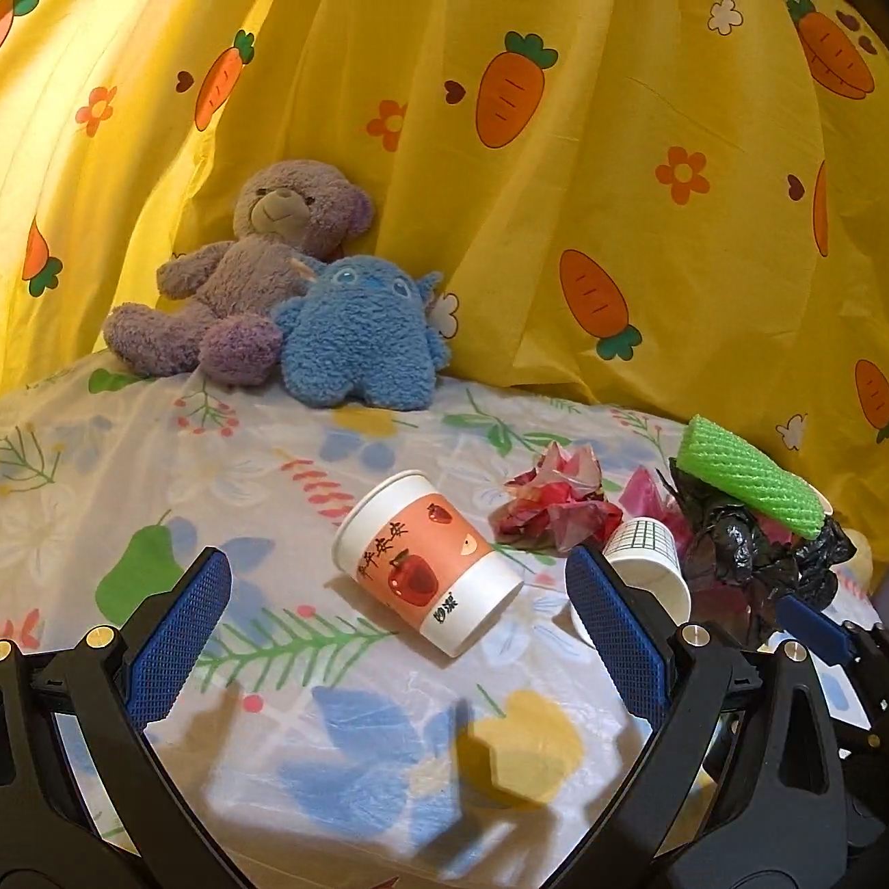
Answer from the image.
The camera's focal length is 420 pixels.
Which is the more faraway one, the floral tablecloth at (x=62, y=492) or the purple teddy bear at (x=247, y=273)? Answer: The purple teddy bear
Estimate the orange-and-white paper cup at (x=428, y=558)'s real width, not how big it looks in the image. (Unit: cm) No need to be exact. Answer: 6 centimeters
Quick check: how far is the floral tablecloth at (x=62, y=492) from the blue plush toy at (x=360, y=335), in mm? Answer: 311 millimeters
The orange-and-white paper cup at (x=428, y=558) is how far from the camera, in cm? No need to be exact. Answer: 18 centimeters
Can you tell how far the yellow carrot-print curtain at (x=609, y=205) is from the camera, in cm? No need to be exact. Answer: 42 centimeters
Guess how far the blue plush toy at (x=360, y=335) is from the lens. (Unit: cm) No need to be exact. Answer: 41 centimeters
